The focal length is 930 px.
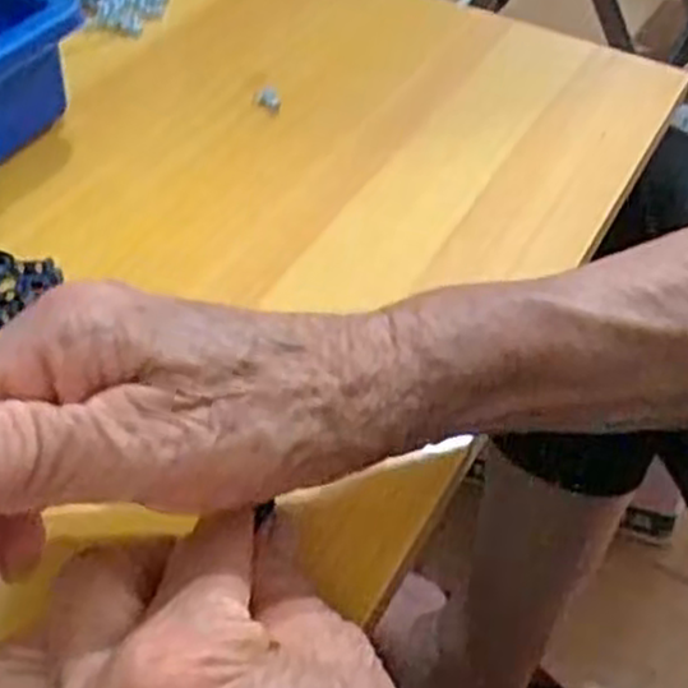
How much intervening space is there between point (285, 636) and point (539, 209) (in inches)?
9.15

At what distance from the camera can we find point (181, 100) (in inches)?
17.82

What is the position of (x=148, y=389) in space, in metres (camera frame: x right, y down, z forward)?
(-0.044, 0.010, 0.223)

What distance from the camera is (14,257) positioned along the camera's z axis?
37.6 cm

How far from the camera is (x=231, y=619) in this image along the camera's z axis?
8.93 inches

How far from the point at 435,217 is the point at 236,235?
0.09m

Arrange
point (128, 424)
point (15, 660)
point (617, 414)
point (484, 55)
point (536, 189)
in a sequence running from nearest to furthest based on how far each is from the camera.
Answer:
1. point (128, 424)
2. point (15, 660)
3. point (617, 414)
4. point (536, 189)
5. point (484, 55)

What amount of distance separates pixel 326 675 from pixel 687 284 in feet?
0.48

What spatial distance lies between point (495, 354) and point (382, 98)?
23.1cm

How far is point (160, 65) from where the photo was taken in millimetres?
471

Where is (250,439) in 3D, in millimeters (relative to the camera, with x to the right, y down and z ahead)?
(-21, 22, 228)

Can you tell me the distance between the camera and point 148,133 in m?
0.44

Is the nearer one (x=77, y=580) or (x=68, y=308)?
(x=68, y=308)

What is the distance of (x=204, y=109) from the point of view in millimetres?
449

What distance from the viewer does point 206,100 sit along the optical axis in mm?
452

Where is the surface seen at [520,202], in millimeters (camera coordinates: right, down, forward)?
(79, -64, 409)

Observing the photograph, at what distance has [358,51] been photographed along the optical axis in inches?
18.22

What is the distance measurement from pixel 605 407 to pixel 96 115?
28.7 cm

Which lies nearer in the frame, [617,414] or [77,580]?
[77,580]

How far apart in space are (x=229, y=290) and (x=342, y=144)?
0.332ft

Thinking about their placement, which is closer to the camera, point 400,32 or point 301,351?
point 301,351

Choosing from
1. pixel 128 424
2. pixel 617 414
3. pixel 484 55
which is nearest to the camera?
pixel 128 424

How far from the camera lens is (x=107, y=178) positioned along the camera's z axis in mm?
416
